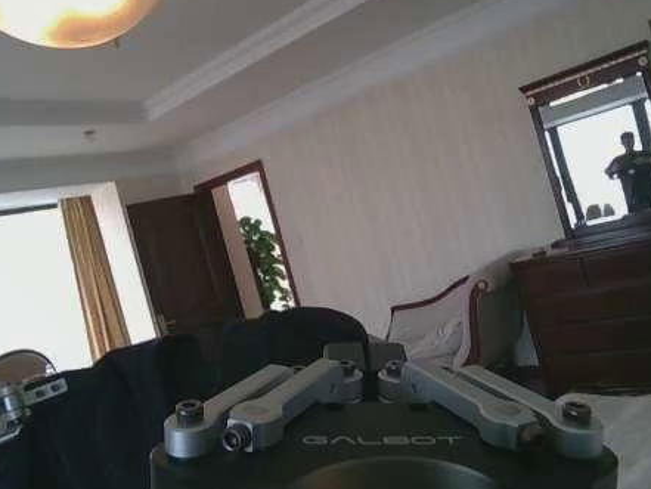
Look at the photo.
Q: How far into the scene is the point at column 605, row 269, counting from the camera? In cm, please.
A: 295.4cm
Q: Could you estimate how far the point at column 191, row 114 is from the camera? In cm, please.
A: 427.9cm
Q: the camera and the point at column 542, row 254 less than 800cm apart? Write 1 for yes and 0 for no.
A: 1
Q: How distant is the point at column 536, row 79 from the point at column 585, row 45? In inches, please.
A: 12.7in
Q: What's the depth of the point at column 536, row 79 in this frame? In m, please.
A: 3.395m
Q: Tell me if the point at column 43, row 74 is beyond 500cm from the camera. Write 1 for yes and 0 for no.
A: 0
